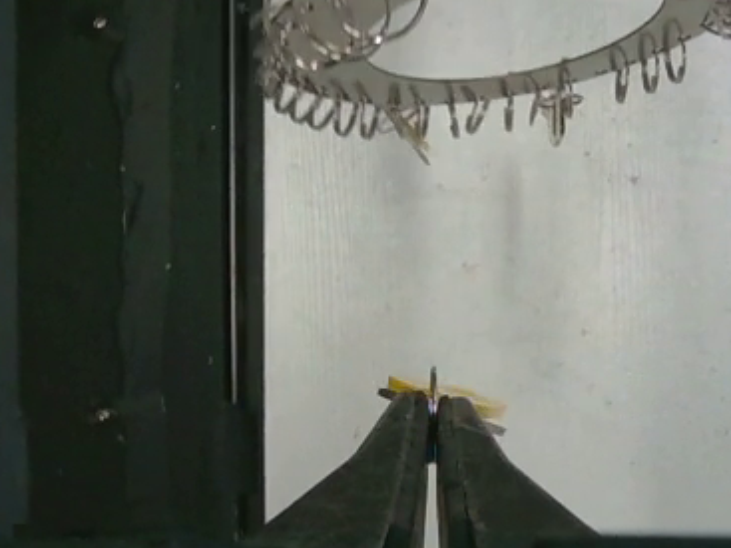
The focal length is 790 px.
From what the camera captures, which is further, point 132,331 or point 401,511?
point 132,331

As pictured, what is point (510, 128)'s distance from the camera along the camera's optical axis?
462 mm

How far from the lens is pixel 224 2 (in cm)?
50.1

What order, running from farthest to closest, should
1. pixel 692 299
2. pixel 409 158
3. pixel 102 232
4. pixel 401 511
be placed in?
pixel 102 232
pixel 409 158
pixel 692 299
pixel 401 511

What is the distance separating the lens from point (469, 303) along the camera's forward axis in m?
0.465

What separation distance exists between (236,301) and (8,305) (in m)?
0.146

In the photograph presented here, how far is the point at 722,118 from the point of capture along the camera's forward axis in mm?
443

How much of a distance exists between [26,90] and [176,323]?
0.175 metres

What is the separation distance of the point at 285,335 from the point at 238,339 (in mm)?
31

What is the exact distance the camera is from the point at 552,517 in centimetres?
8.5

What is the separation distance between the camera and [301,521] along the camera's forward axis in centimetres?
8.4

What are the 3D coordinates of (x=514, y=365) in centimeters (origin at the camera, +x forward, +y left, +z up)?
(45.8, -8.9, -5.4)

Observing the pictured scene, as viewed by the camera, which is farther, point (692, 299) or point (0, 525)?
point (0, 525)

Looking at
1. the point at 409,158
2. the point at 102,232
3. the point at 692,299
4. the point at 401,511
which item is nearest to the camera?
the point at 401,511

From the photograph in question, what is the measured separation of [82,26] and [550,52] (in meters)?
0.290

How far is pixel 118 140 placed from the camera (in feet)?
1.664

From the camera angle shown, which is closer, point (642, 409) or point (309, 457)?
point (642, 409)

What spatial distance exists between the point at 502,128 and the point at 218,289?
0.652 feet

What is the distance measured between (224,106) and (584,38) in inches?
8.74

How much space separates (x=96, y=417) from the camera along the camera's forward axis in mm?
502

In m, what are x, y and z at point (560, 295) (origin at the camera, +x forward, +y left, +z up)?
(0.455, -0.115, -0.013)

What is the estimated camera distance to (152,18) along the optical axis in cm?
50.7

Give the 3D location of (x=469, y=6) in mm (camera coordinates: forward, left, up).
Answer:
(473, -63, 159)
